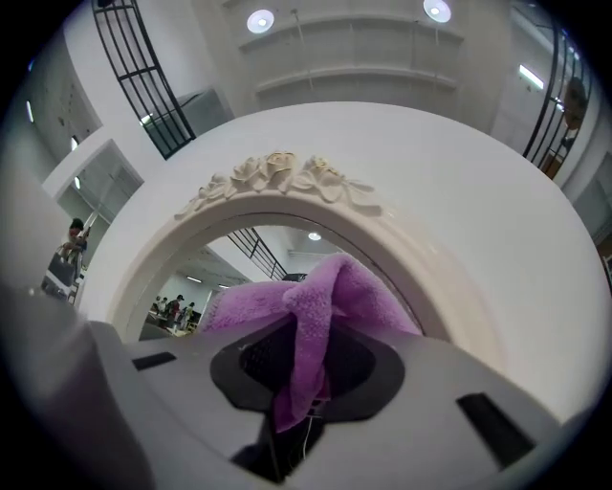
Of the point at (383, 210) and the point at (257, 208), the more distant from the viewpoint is the point at (257, 208).
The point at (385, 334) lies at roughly 6.8 cm from the camera.
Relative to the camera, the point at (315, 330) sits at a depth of 8.6 cm.
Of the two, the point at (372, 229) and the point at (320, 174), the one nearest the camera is the point at (372, 229).
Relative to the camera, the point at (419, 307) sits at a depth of 8.6 cm.
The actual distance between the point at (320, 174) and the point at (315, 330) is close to 14.9 cm.
